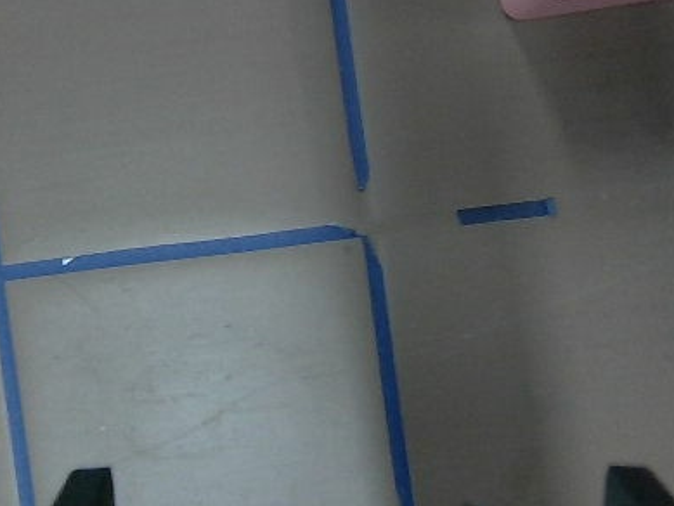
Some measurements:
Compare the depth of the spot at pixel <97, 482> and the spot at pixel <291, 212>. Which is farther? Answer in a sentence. As for the spot at pixel <97, 482> and the spot at pixel <291, 212>, the farther away is the spot at pixel <291, 212>.
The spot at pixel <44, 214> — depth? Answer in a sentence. The distance from the camera to the spot at pixel <44, 214> comes out to 0.503 m.
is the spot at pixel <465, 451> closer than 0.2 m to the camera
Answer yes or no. no
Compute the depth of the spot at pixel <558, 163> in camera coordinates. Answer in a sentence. The distance from the camera to the spot at pixel <558, 163> is 0.504 m.
